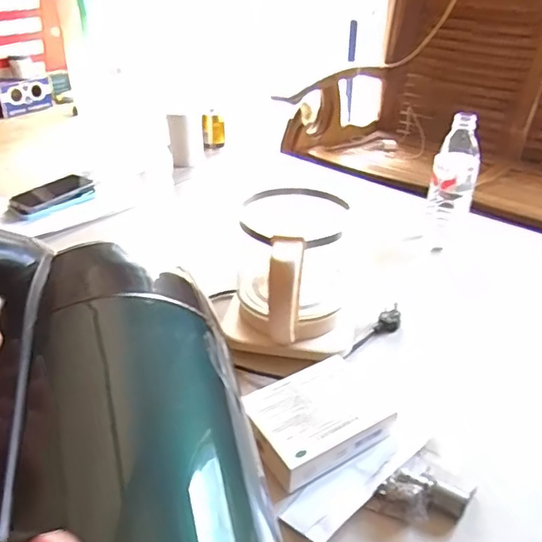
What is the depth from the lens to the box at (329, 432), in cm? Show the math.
Edge pixels: (271, 472), (391, 404)
True size across the line of sight ≈ 15.0 cm
Size in pixels = √((391 − 271)² + (472 − 404)²) = 138 px
Focal length ≈ 540 px
Distance = focal length × true size ÷ size in pixels = 540 × 15.0 ÷ 138 = 58.7 cm
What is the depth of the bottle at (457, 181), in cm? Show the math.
Edge pixels: (467, 112), (438, 252)
True size across the line of sight ≈ 24.5 cm
Size in pixels = √((467 − 438)² + (252 − 112)²) = 143 px
Distance = focal length × true size ÷ size in pixels = 540 × 24.5 ÷ 143 = 92.5 cm
